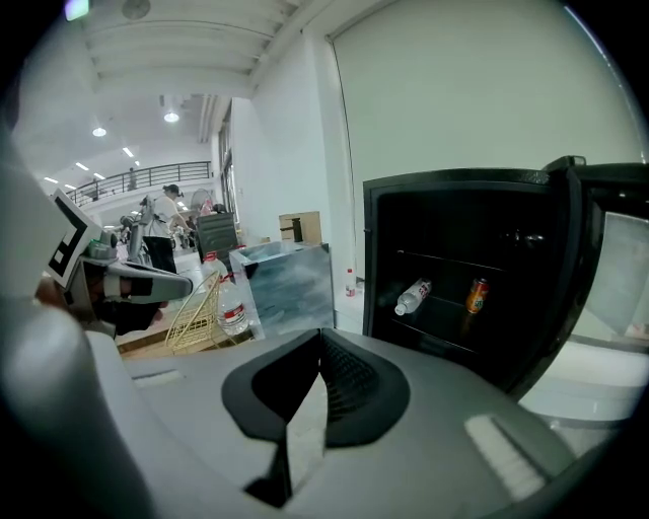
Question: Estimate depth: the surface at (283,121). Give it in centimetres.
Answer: about 107.5 centimeters

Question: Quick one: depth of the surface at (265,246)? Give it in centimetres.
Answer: about 121.7 centimeters

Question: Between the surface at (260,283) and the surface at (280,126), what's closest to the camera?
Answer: the surface at (260,283)

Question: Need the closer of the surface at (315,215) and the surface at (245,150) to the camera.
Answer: the surface at (315,215)

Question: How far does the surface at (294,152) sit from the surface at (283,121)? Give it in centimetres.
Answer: about 38.9 centimeters

